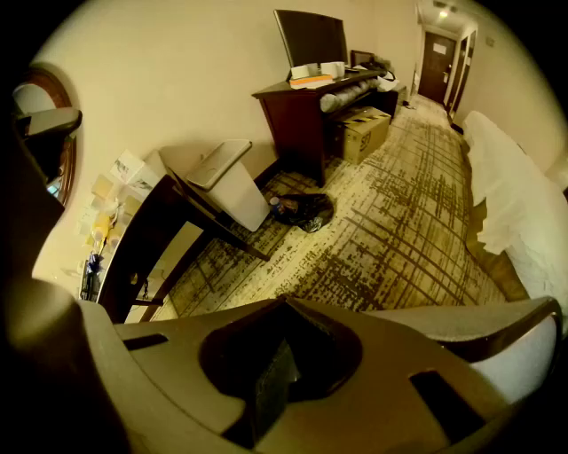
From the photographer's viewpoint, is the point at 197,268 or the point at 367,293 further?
the point at 197,268

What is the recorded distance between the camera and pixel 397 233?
2.464 feet

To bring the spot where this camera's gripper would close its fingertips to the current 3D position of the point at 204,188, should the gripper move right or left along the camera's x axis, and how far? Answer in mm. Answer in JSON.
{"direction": "left", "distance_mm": 365}

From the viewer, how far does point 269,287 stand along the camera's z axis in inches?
32.12

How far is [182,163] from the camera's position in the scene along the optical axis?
623mm

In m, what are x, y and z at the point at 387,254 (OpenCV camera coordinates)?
(0.651, 0.165, 0.727)

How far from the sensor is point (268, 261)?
0.881m

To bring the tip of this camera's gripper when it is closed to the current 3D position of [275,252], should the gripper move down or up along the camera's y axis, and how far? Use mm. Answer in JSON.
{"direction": "down", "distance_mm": 104}

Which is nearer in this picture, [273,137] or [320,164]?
[320,164]

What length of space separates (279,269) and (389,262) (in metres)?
0.711

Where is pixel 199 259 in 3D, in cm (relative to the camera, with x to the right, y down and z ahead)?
(-72.3, 25.4, 99.7)

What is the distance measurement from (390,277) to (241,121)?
53.10 inches

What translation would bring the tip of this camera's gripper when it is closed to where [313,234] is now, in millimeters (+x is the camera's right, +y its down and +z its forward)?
(197, -16, 775)

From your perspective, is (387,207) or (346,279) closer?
(346,279)

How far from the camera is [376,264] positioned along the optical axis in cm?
72.6

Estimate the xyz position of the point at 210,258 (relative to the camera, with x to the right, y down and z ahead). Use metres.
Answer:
(-0.596, 0.235, 0.976)

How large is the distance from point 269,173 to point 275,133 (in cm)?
33.7

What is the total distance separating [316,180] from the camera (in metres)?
1.003

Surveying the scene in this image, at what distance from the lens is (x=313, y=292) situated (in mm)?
759

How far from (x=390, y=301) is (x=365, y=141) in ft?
3.708

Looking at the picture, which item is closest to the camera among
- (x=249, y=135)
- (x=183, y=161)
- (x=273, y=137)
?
(x=183, y=161)

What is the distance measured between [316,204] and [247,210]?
0.459 metres

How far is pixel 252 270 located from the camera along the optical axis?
2.873 feet

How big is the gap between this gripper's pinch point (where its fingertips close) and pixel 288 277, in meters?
0.756

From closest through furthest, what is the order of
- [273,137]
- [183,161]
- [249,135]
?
[183,161], [249,135], [273,137]

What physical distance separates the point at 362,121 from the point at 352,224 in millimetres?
820

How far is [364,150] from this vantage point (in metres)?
0.903
